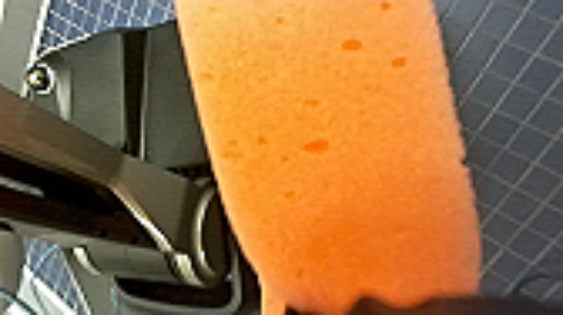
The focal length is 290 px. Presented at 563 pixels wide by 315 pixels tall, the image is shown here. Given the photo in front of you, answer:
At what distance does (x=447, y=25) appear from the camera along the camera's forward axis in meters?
0.54

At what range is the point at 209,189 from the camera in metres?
0.34

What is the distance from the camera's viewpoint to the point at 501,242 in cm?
55.1

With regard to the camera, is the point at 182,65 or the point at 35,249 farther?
the point at 35,249

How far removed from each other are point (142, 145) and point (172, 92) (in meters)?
0.10

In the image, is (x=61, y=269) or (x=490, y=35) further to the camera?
(x=61, y=269)

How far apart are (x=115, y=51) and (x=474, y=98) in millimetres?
627

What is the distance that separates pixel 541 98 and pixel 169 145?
0.63 m

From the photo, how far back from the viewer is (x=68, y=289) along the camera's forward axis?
1.00 m

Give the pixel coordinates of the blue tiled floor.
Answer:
[521, 169]

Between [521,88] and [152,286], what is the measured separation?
69.5 cm

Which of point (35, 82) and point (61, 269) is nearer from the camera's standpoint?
point (35, 82)

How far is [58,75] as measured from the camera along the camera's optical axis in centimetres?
50.0

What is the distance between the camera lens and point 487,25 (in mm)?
514

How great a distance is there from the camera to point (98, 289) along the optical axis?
0.46m

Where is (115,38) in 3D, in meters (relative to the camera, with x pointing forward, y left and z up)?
(0.463, 0.251, 0.194)

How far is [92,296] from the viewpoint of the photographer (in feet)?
1.54

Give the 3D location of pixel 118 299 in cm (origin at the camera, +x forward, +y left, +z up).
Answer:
(44.2, 23.5, -21.3)
